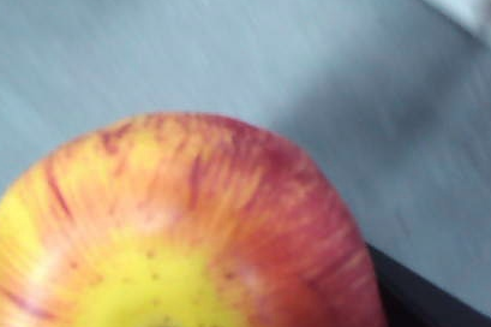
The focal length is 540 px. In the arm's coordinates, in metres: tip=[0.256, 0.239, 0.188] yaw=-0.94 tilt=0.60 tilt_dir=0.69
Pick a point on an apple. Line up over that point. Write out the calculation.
Apple: at (175, 272)
Where the gripper would land: (177, 249)
Gap right in the picture ≈ 0.002 m
Gap up in the picture ≈ -0.003 m
Picture right, in the arm's axes = (cos(yaw), sin(yaw)) = (cos(-0.94), sin(-0.94)) = (0.590, -0.808)
Picture up, in the arm's axes = (-sin(yaw), cos(yaw)) = (0.808, 0.590)
Move = gap right * picture right + gap up * picture up = 0.002 * (0.590, -0.808) + (-0.003) * (0.808, 0.590) = (-0.001, -0.003) m
Target = tip + move = (0.256, 0.239) + (-0.001, -0.003) = (0.255, 0.236) m
Distance to move = sqrt((-0.001)^2 + (-0.003)^2) = 0.003 m
Lined up before the move (within 0.02 m)? 0.003 < 0.02, so yes
